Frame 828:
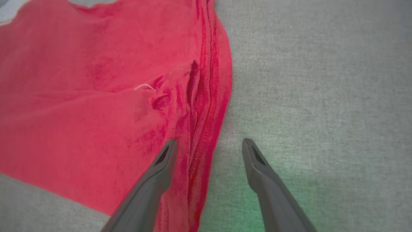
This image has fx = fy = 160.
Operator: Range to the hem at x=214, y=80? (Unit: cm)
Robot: 13.2
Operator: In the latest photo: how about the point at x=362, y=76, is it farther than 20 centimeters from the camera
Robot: No
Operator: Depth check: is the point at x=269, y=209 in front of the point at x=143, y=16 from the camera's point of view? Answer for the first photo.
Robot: Yes
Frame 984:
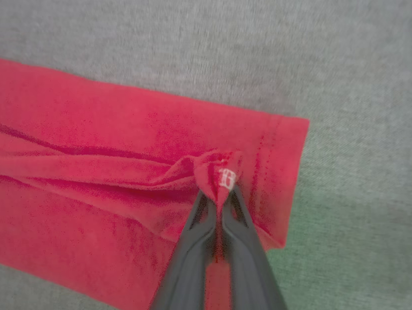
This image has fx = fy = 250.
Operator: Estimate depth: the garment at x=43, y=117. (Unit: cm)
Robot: 14.1
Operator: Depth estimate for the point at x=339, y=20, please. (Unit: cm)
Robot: 13.8
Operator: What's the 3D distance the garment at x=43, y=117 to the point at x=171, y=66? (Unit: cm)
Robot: 7.9
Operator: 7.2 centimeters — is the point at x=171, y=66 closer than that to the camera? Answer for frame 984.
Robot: No
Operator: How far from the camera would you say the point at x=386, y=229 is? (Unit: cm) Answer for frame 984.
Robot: 12.2
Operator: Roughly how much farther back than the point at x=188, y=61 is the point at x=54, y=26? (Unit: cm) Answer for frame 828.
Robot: 3.1
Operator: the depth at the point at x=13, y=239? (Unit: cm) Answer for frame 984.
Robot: 14.2
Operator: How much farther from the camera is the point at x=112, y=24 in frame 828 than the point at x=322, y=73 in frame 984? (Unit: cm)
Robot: 2.9
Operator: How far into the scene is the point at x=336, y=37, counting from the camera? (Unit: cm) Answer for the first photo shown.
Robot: 14.4
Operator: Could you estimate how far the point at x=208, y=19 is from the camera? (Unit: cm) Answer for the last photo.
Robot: 14.3
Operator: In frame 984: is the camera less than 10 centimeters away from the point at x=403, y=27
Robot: No
